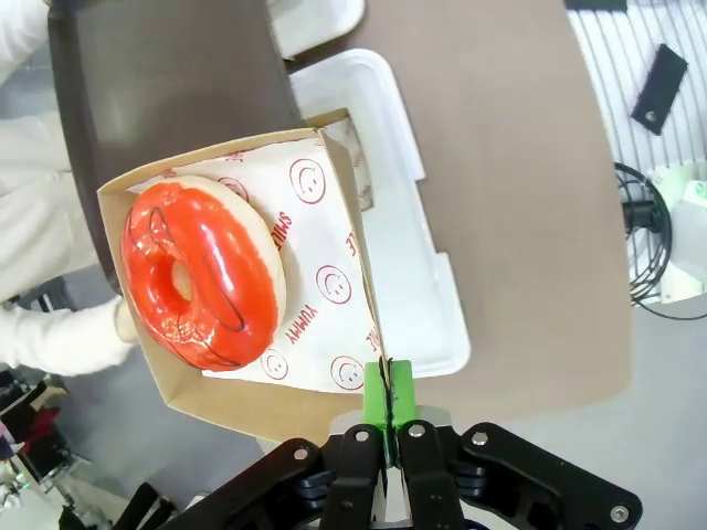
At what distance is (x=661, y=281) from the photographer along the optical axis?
1.788ft

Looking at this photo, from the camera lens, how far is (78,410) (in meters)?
2.842

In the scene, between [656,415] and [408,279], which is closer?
[408,279]

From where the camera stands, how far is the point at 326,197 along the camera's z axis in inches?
6.05

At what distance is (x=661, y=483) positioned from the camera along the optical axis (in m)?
1.063

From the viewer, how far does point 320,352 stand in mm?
193

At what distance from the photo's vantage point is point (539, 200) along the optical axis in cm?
46.4

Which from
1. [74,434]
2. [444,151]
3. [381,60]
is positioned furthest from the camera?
[74,434]

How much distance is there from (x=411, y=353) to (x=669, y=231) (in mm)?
473

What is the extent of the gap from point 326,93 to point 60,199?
46.9cm

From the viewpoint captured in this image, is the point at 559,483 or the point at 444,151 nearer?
the point at 559,483

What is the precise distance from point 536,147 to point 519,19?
164 mm

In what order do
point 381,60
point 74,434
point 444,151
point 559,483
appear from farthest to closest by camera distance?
point 74,434 > point 444,151 > point 381,60 > point 559,483

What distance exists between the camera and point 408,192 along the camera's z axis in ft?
1.659

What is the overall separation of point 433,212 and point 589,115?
0.794 ft

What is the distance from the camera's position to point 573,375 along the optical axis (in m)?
0.530

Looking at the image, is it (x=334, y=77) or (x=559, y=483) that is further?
(x=334, y=77)

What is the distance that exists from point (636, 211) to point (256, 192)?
23.90 inches

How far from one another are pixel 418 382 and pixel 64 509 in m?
6.195

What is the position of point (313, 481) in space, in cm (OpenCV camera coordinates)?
(-1.1, 5.7, 9.8)

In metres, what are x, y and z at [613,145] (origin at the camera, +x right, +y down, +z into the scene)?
(0.417, -0.201, 0.525)

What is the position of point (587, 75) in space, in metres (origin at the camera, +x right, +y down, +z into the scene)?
(0.286, -0.239, 0.390)

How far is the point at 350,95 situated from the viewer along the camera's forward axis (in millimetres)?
474
